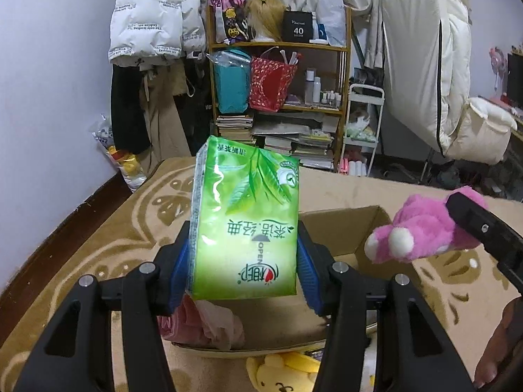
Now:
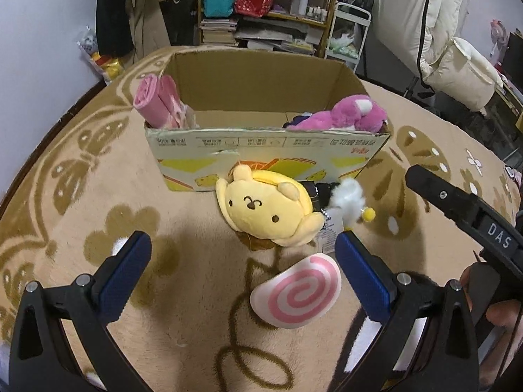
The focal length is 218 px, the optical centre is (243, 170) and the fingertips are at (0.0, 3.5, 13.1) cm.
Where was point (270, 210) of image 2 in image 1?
out of view
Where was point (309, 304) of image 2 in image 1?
out of view
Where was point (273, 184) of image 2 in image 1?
[305, 372]
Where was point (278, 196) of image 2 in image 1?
[308, 383]
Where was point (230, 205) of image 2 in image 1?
[262, 385]
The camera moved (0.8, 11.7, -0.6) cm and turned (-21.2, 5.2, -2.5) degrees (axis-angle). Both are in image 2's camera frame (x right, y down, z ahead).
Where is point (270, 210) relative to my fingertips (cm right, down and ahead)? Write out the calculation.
Match in image 1: out of view, so can't triangulate
Estimated depth ≈ 18.8 cm
Right of the camera = (x - centre x) · depth / focal length = (270 - 243) · 18.8 / 218 = 2.3 cm
Down from the camera = (y - centre y) · depth / focal length = (210 - 170) · 18.8 / 218 = 3.4 cm
From the fingertips = (right, down, depth) - fingertips = (2.3, 3.4, 18.8) - (0.0, 3.5, 13.1) = (2.3, -0.1, 5.7) cm
Between the fingers? no
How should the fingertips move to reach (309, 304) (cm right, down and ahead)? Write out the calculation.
Match in image 1: out of view, so can't triangulate
Estimated depth ≈ 14.8 cm
Right of the camera ≈ 5.4 cm
Down from the camera ≈ 11.1 cm
From the fingertips = (right, down, depth) - fingertips = (5.4, 11.1, 14.8) - (0.0, 3.5, 13.1) = (5.4, 7.6, 1.7) cm
Between the fingers? no
